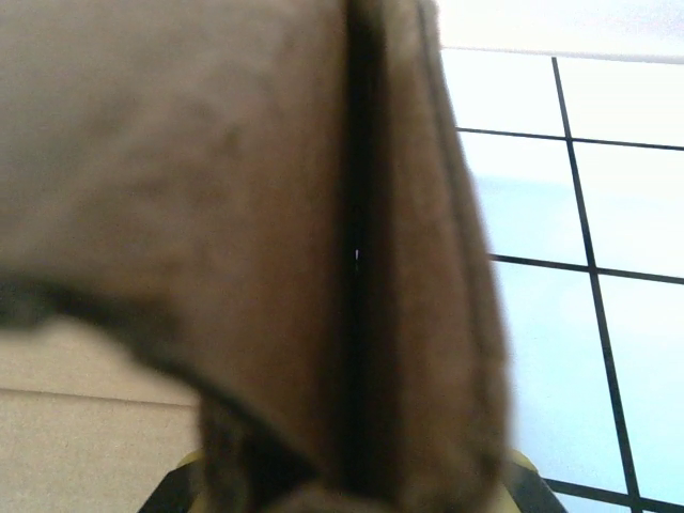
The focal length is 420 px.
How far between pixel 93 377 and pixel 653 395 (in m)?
0.233

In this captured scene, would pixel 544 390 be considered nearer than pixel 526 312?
Yes

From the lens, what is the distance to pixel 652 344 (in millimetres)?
180

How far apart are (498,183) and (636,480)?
15.4 cm

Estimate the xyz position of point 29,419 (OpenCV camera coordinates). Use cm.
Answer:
(-12.9, 6.6, 17.3)

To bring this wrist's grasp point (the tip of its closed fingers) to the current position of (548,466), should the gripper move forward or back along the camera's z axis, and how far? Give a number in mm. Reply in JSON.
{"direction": "forward", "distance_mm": 61}

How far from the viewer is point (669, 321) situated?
0.609 ft

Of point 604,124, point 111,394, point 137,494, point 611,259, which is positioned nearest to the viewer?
point 137,494

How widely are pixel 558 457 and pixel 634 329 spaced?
71 millimetres

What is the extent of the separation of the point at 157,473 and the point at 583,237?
0.222 meters

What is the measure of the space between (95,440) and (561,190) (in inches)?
10.11

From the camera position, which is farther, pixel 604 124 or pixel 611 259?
pixel 604 124

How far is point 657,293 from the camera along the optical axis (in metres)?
0.194

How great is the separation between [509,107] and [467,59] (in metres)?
0.064

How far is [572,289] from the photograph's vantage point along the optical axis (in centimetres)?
19.8

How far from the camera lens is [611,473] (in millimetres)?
152

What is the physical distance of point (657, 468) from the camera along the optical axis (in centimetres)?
15.2

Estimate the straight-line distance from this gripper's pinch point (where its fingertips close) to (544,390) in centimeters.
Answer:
11.3

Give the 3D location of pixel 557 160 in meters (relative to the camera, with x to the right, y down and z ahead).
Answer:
(0.128, -0.060, 0.249)

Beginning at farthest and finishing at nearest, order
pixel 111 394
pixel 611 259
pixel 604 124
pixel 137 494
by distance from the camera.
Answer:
pixel 604 124 > pixel 611 259 > pixel 111 394 > pixel 137 494

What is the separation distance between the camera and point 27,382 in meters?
0.182

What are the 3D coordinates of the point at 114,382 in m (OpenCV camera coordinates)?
(-0.098, 0.052, 0.181)

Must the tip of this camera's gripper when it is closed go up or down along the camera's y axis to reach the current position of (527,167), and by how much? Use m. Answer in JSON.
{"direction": "up", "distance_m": 0.090}

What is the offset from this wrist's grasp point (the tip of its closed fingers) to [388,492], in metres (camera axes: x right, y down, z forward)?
(0.004, -0.004, -0.037)

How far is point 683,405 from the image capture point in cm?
16.4

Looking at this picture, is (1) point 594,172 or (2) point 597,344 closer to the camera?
(2) point 597,344

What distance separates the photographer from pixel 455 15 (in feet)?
1.106
